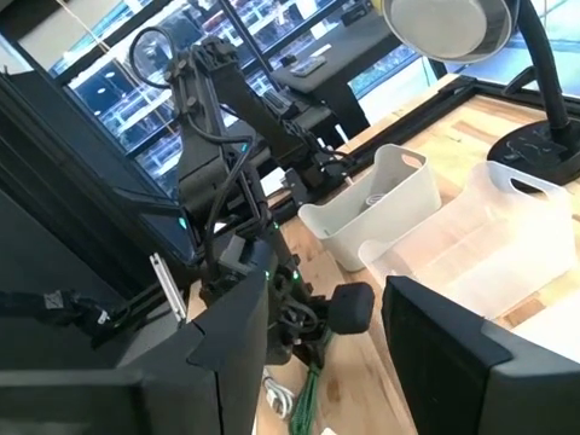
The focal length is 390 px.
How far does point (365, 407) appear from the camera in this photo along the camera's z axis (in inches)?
15.81

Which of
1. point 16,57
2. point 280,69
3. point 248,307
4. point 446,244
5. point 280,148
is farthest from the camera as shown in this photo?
point 16,57

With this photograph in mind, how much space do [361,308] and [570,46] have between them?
3013 millimetres

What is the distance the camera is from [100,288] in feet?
8.74

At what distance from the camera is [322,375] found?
1.531 feet

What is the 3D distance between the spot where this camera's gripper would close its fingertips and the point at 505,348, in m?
0.05

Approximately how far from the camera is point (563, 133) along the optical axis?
497 millimetres

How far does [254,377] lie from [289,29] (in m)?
3.71

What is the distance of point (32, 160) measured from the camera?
2.56 m

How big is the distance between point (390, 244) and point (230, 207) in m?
0.25

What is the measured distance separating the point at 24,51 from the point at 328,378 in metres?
4.07

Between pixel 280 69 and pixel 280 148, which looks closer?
pixel 280 148

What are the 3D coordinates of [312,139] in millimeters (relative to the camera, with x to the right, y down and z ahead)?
(45, -156, 785)

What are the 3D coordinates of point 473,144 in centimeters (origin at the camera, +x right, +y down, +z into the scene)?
(31.1, -12.4, 66.0)

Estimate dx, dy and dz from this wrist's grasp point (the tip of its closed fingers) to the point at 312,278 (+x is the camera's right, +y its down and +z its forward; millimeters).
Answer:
(25, 80, 524)

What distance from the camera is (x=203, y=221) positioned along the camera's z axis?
377mm

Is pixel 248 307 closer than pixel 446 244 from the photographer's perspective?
Yes

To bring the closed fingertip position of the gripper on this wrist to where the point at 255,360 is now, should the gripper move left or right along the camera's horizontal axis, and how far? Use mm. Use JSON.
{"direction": "left", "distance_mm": 19}

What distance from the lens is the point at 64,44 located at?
3379 mm

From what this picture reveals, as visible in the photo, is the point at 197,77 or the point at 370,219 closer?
the point at 197,77

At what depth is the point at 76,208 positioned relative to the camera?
8.437 feet

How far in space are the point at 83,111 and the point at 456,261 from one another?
3.84m

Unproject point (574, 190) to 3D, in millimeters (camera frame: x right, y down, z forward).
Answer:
(340, -33, 462)

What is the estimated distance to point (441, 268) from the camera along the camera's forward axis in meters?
0.49

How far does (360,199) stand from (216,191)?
14.23 inches

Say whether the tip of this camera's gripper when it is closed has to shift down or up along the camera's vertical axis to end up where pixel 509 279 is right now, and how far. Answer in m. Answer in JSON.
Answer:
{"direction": "down", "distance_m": 0.041}

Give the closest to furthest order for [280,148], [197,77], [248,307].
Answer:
[248,307] → [197,77] → [280,148]
